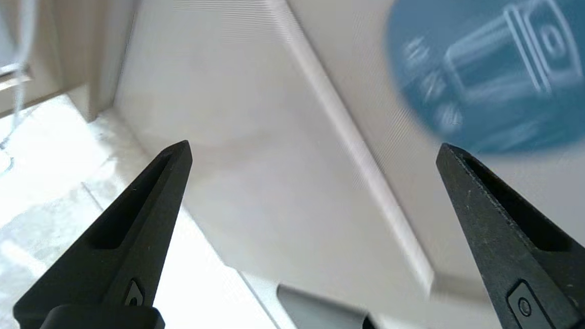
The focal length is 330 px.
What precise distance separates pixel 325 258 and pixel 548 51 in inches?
10.87

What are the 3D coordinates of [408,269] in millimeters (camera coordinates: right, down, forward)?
(94, 85, 267)

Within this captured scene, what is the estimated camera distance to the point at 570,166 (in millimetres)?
150

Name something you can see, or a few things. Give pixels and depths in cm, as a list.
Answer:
- sticker (490, 65): 14.9 cm

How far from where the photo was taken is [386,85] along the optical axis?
0.197 m

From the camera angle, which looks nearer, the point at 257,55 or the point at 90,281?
the point at 90,281

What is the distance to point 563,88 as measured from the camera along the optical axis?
135 mm

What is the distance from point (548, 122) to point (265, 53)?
0.172 meters

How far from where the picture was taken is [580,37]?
0.122 meters

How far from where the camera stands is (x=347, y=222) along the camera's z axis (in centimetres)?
28.8

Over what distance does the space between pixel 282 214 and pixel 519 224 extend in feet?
0.960

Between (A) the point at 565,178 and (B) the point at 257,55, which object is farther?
(B) the point at 257,55

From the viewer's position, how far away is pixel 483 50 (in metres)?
0.147

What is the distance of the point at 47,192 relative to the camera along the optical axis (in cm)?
62.4

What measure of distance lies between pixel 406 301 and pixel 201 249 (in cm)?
50.9

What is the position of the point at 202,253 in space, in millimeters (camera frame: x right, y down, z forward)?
(-195, 191, 704)

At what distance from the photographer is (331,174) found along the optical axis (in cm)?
26.5

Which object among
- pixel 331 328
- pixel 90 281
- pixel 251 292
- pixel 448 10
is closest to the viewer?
pixel 90 281
